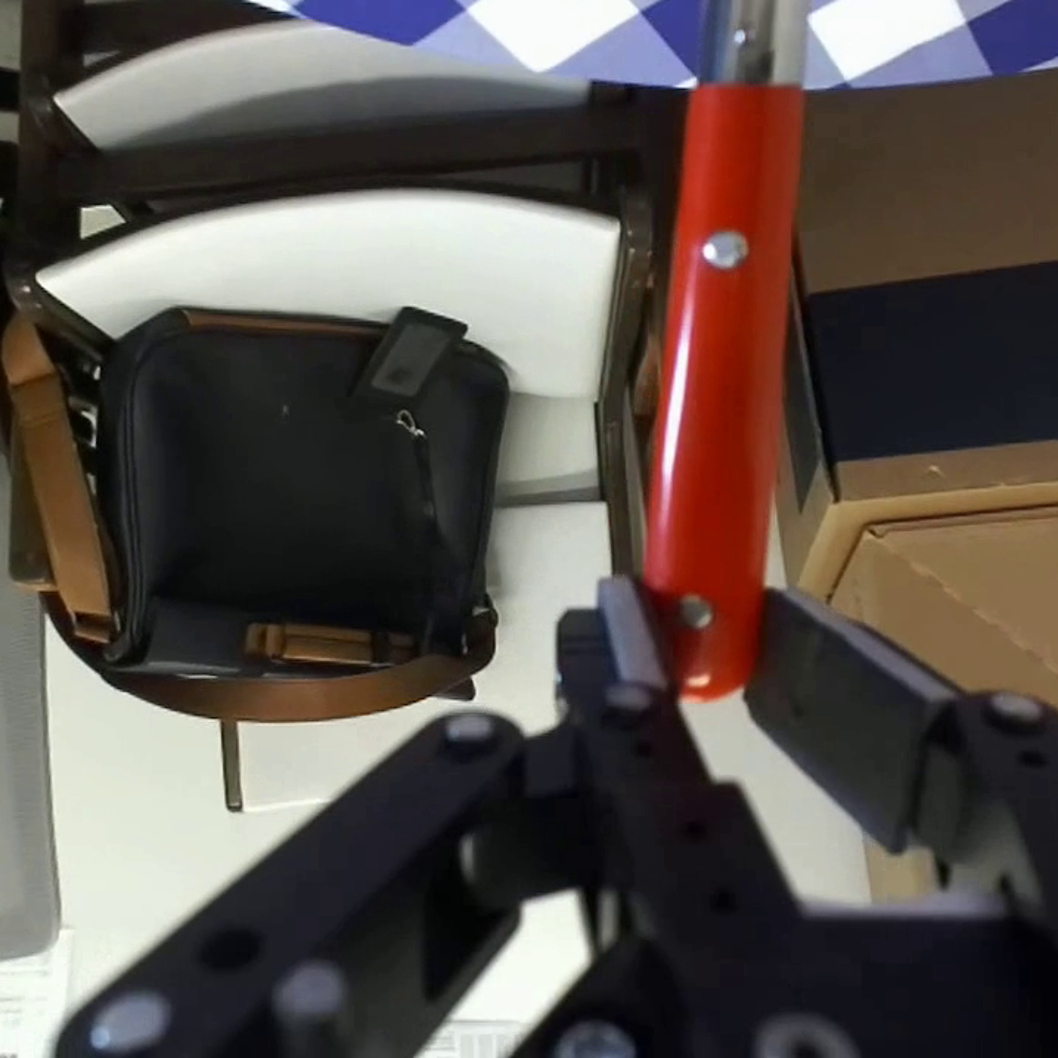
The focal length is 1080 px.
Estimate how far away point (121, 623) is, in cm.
89.5
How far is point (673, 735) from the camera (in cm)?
12.1
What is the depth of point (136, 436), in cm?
87.8
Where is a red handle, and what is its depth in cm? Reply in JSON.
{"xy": [726, 317], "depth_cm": 15.4}
